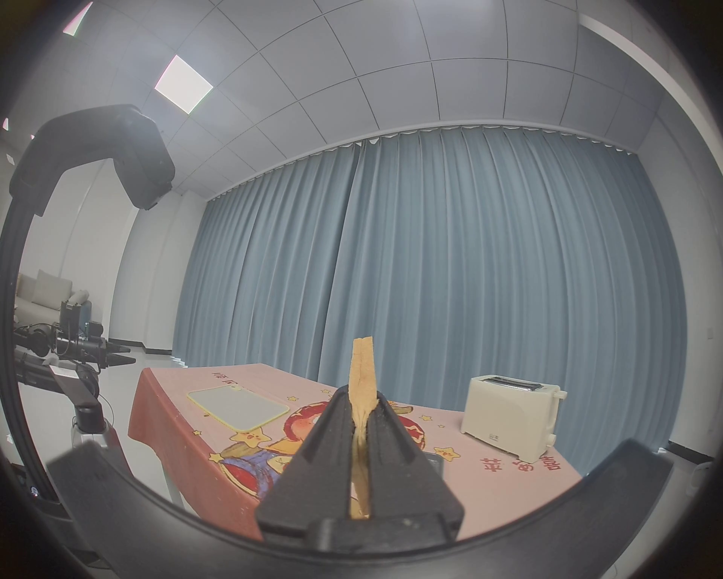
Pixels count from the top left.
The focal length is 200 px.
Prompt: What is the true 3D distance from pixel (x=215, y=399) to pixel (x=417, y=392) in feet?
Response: Close to 3.4 feet.

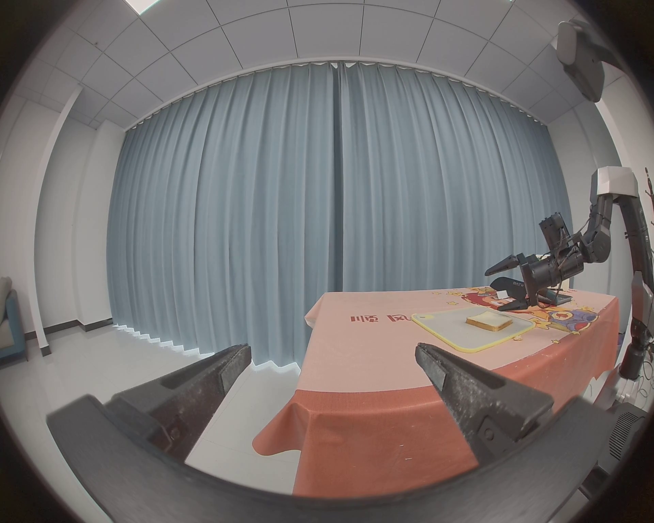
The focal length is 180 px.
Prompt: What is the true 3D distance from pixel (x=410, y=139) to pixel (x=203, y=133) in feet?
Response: Close to 6.0 feet.

